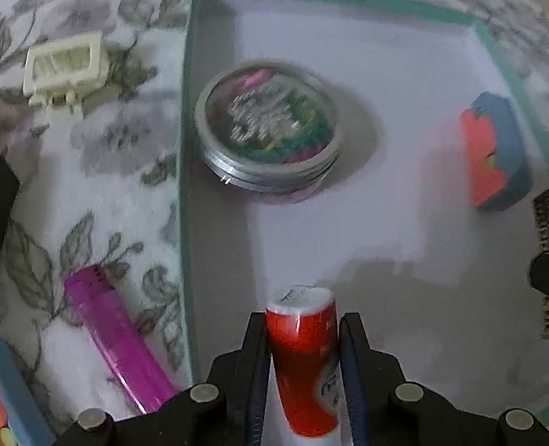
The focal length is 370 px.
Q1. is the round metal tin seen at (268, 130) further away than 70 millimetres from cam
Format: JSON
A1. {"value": true}

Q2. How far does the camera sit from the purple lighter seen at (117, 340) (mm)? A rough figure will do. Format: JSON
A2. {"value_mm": 137}

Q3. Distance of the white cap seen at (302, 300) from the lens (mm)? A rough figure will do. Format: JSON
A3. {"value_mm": 106}

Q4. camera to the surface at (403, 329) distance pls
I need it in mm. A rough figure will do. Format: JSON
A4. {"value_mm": 161}

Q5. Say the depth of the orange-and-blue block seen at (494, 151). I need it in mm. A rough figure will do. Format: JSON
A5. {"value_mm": 175}

